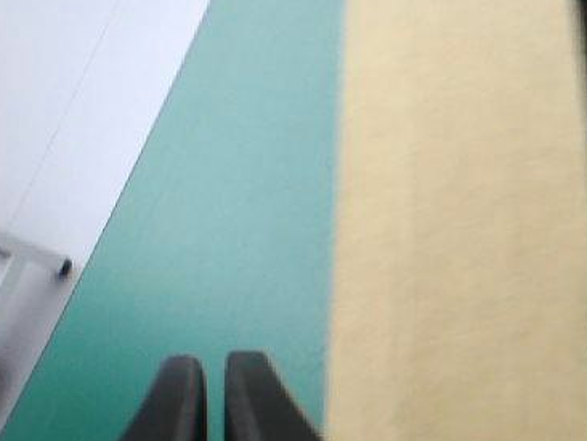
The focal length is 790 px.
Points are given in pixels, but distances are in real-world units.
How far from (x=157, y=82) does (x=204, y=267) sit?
185.8 centimetres

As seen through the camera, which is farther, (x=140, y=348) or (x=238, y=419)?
(x=140, y=348)

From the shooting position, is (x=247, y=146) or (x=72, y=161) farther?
(x=72, y=161)

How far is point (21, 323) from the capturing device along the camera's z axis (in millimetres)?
2220

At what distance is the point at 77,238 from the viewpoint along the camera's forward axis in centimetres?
226.1

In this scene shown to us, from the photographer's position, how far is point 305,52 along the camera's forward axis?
597 millimetres

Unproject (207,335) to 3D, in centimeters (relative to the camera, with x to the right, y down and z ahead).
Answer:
(-5.9, 8.0, 54.3)

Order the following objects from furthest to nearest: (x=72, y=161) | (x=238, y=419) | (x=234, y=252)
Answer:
(x=72, y=161)
(x=234, y=252)
(x=238, y=419)

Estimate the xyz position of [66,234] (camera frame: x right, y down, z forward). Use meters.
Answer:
(-0.673, 0.044, 2.302)

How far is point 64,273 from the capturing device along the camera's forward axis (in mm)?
2199

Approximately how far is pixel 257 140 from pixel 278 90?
0.04m

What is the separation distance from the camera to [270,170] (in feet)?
1.87

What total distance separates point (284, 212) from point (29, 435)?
0.27 metres

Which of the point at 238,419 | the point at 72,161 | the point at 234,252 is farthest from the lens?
the point at 72,161

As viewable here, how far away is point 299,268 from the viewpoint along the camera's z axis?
52.0cm

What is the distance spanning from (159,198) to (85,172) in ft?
6.02

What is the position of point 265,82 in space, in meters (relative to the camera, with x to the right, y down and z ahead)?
(-0.022, -0.107, 0.610)

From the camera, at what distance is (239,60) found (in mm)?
638

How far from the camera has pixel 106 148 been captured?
2.36 metres

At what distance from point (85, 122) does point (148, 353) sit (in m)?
2.05

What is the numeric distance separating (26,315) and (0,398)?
24.0cm

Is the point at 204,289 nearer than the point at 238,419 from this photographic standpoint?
No

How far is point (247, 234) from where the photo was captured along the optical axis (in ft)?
1.83
